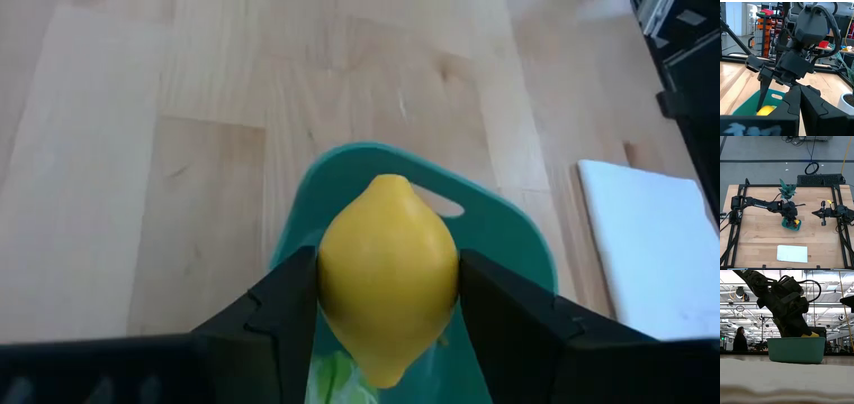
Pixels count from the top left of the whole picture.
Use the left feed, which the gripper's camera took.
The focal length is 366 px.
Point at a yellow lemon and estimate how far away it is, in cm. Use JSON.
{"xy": [388, 269], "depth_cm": 9.2}
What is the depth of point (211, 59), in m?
0.182
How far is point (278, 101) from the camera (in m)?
0.189
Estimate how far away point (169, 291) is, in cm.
14.3
